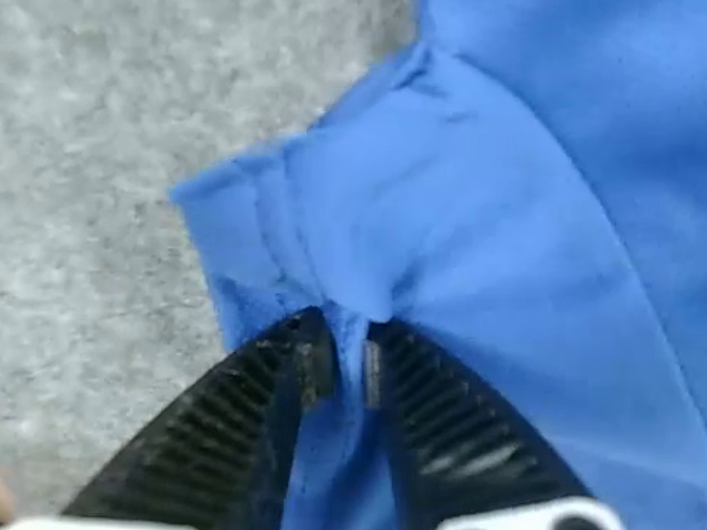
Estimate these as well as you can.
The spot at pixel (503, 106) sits 0.096 m from the camera.
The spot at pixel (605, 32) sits 0.090 m from the camera.
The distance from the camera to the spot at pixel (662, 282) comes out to 0.111 m.
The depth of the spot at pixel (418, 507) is 0.085 m.
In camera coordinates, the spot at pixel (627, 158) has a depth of 0.100 m.
